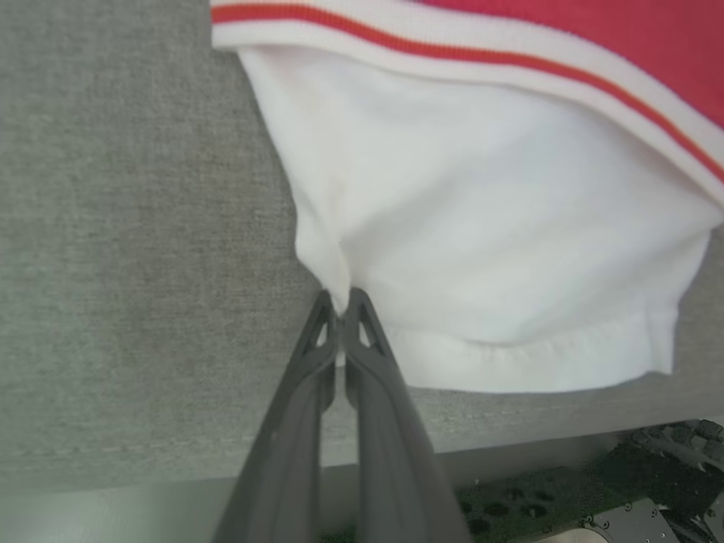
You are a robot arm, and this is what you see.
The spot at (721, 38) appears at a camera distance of 0.099 metres.
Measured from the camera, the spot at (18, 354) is 0.080 metres away.
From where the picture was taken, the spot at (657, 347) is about 0.126 metres away.
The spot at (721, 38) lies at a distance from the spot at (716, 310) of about 0.084 metres.
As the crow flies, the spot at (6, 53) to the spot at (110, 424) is 0.089 metres.
